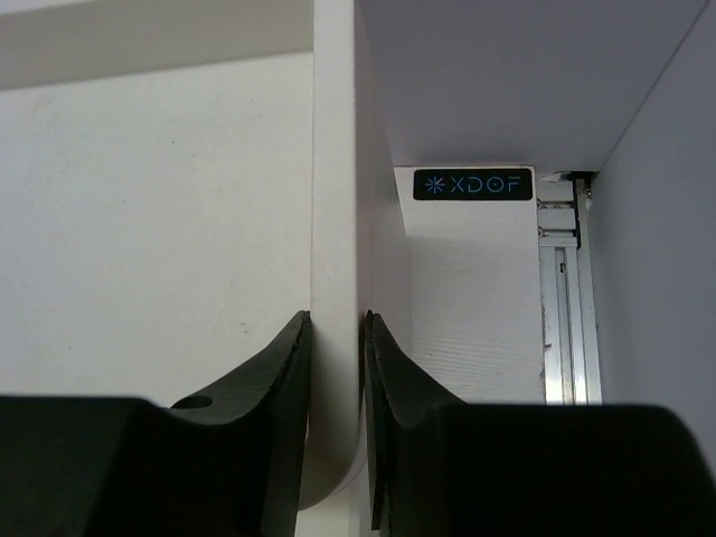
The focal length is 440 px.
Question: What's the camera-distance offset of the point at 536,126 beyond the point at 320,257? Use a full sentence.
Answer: Depth-wise, the point at 536,126 exceeds the point at 320,257 by 23.5cm.

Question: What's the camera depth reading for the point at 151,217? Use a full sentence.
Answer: From where the picture was taken, the point at 151,217 is about 17.1cm away.

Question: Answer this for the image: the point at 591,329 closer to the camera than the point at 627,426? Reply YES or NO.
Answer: NO.

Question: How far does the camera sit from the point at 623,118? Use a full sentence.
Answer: The z-distance from the camera to the point at 623,118 is 34.4cm.

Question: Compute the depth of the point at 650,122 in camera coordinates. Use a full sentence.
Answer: Seen from the camera, the point at 650,122 lies at a depth of 31.8cm.

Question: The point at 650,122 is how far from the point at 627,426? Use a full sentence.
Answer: The real-world distance between the point at 627,426 and the point at 650,122 is approximately 36.6cm.

